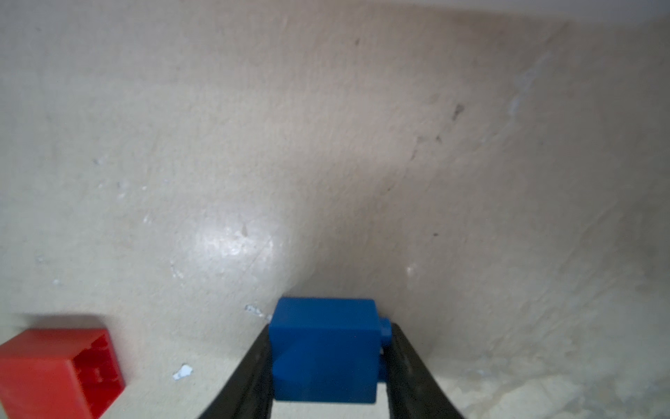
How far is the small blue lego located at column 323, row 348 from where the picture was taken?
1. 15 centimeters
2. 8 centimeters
2.
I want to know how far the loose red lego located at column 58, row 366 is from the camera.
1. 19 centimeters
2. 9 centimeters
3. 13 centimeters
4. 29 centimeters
2.
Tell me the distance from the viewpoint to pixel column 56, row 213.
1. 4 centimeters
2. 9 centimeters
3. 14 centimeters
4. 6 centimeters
2.
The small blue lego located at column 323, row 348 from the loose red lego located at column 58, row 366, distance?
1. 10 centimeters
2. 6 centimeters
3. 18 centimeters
1.
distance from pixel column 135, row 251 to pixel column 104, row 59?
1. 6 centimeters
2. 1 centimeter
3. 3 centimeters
1.
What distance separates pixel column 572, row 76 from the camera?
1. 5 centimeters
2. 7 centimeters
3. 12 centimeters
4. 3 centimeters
2.
